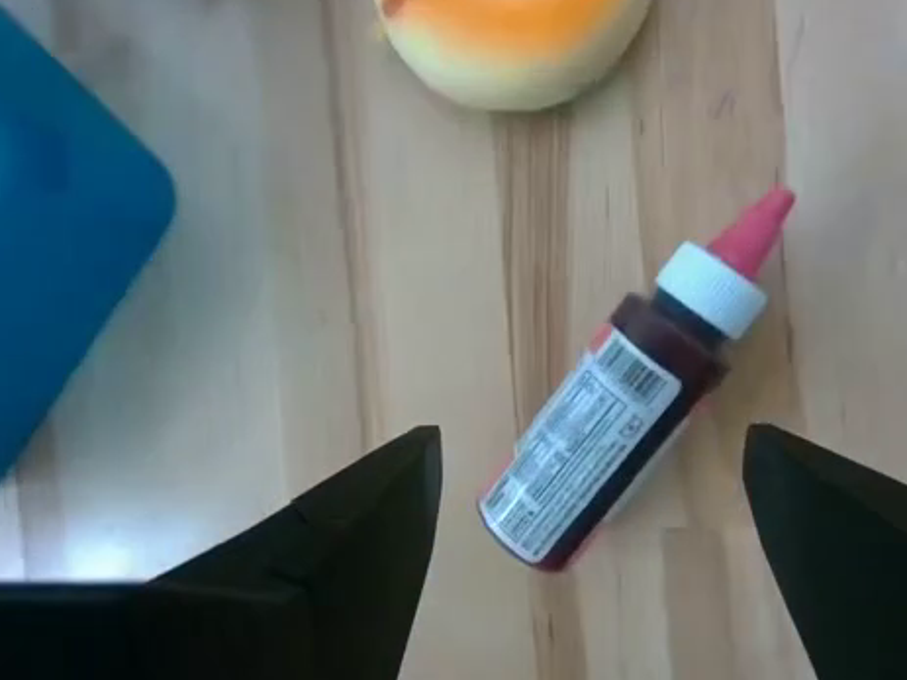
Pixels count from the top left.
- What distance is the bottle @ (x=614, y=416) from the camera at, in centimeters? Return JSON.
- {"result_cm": 15.2}
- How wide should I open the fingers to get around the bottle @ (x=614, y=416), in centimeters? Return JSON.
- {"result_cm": 2.9}
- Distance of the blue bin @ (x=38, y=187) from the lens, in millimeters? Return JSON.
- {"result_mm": 178}
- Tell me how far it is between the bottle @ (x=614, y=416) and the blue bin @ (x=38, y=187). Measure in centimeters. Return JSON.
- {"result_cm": 17.4}
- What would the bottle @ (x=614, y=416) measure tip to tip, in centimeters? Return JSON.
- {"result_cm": 11.5}
